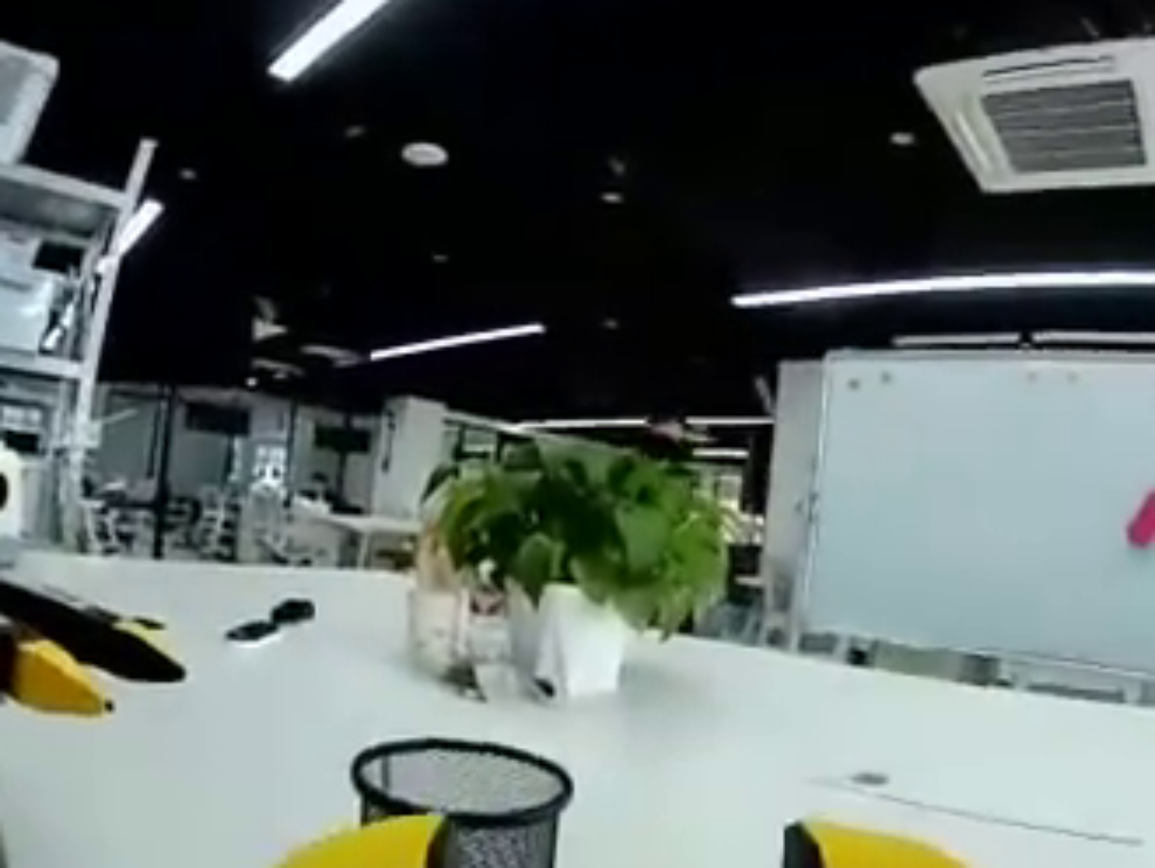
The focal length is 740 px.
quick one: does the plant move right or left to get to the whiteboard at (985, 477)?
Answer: right
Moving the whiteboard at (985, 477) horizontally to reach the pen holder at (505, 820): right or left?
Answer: left
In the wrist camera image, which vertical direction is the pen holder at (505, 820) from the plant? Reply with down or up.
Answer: down
